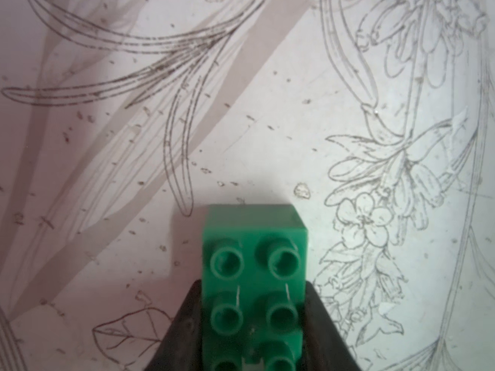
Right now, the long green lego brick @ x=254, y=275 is 2.3 centimeters from the gripper tips.
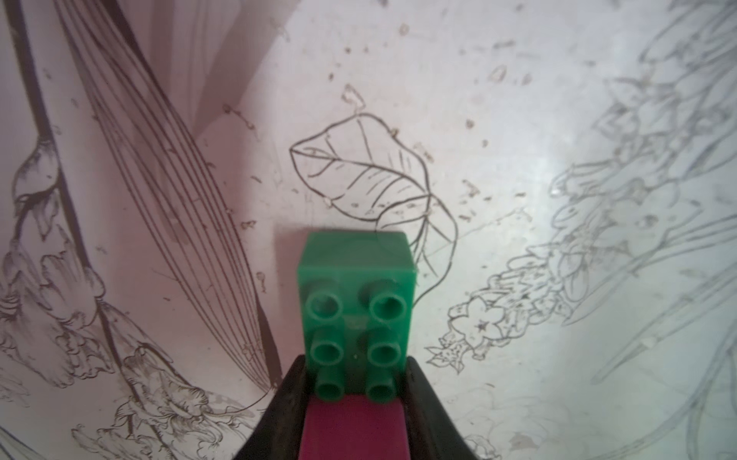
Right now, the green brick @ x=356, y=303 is 3.5 centimeters from the gripper tips.
